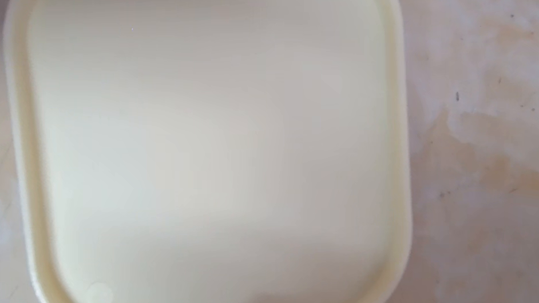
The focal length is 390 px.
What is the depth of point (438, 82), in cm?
15.1
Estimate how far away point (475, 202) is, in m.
0.14
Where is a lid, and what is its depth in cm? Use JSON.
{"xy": [204, 47], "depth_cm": 12.6}
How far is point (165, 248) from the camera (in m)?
0.12
